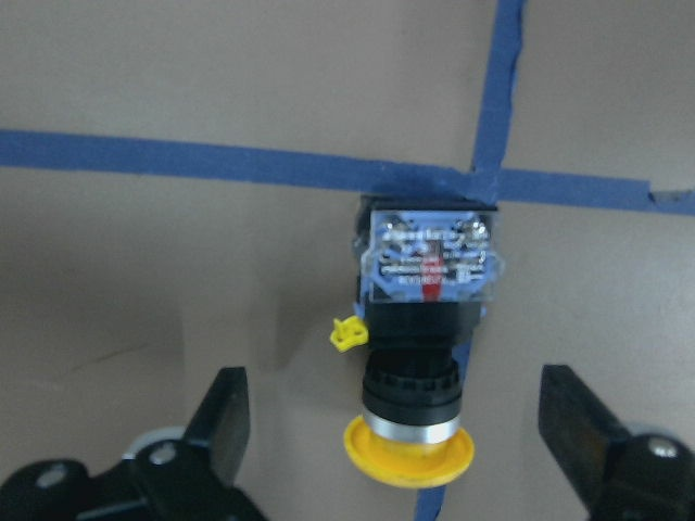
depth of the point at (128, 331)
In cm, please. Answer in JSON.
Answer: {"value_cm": 15.9}
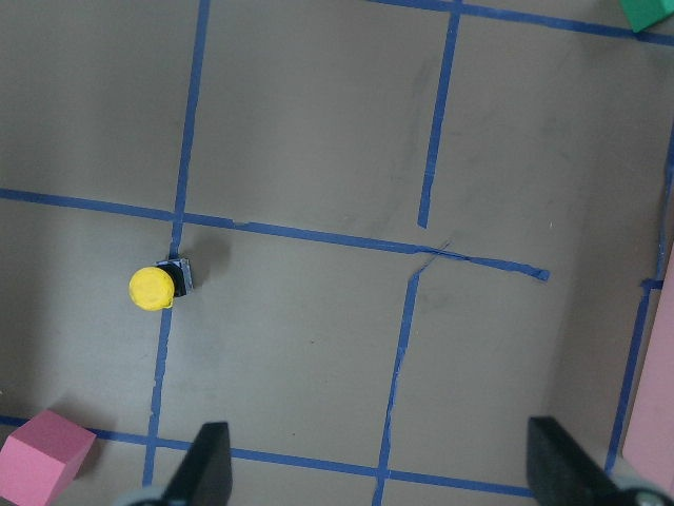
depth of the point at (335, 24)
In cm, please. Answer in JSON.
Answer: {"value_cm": 47.3}
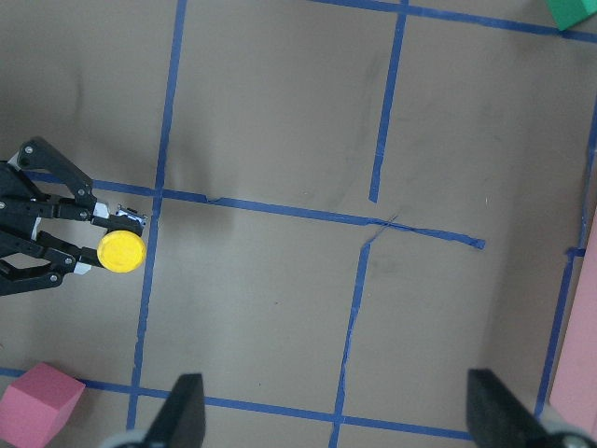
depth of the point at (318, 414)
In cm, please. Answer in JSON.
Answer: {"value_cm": 51.4}
